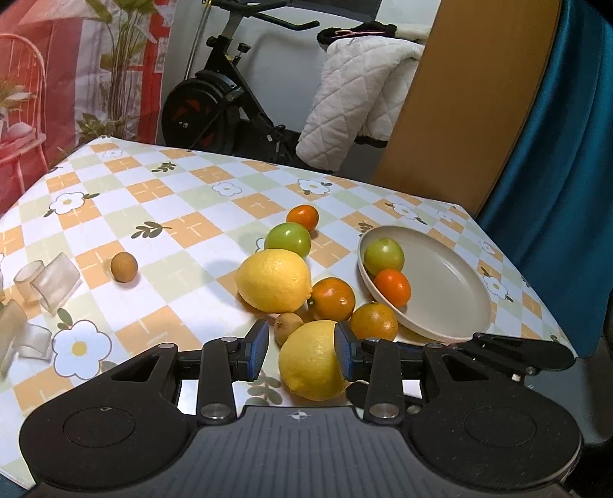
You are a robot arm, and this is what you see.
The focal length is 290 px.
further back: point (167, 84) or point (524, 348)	point (167, 84)
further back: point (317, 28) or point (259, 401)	point (317, 28)
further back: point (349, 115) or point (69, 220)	point (349, 115)
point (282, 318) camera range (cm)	22.7
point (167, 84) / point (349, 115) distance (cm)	108.6
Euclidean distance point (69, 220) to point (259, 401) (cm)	30.4
